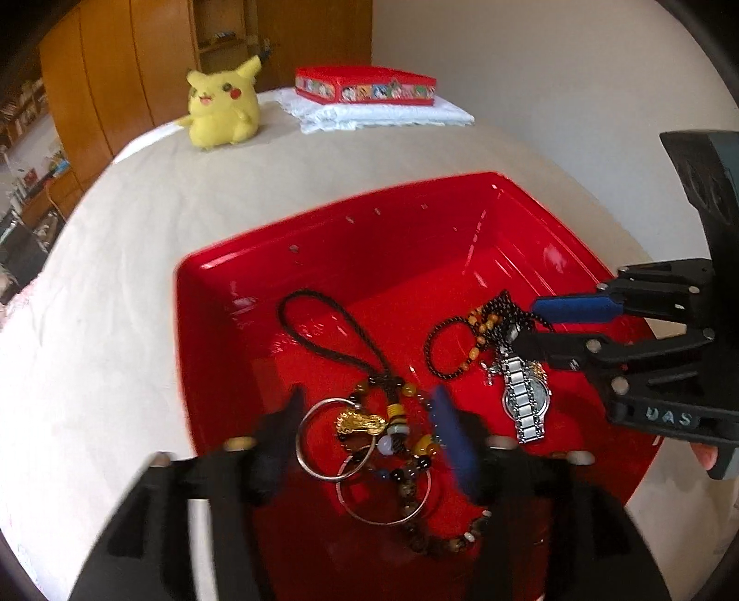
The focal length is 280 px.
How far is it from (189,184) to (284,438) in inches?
15.19

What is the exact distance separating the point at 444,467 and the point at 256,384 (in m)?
0.125

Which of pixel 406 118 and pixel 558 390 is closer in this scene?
pixel 558 390

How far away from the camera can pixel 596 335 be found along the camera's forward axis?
0.100m

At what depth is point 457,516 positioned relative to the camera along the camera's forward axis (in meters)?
0.126

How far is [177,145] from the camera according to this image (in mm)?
413

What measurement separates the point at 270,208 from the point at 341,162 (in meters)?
0.122

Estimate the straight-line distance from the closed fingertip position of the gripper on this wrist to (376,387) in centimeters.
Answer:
3.9

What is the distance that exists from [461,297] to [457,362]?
54 millimetres

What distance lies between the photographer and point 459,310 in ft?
0.666

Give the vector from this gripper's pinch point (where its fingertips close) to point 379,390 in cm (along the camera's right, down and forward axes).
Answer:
(0.6, 1.1, 3.7)

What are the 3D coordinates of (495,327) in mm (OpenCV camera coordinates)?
(82, 8, 173)

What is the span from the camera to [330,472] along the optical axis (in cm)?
14.0

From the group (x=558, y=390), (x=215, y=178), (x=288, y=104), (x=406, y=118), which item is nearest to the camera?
(x=558, y=390)

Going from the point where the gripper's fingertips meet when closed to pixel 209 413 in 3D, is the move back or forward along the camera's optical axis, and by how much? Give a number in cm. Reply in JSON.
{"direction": "back", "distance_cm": 2.3}

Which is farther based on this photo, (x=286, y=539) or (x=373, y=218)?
(x=373, y=218)

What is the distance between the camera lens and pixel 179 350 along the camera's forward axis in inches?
4.22

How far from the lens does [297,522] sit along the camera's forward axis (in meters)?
0.121

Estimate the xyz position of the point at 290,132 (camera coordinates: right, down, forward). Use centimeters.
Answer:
(-13.5, -30.9, 39.6)

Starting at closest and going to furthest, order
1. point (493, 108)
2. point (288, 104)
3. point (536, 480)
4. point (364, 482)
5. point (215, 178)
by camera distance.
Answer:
point (536, 480) → point (364, 482) → point (215, 178) → point (288, 104) → point (493, 108)

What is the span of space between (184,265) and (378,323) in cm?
13.1

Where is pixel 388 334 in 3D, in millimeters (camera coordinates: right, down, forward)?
(13, 14, 191)

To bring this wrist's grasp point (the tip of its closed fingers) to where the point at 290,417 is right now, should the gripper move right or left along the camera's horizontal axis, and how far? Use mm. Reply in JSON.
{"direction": "left", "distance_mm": 28}

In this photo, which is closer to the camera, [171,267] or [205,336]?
[205,336]

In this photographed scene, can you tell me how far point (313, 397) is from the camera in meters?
0.165

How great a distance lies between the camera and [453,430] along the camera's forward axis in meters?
0.088

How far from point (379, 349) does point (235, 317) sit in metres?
0.103
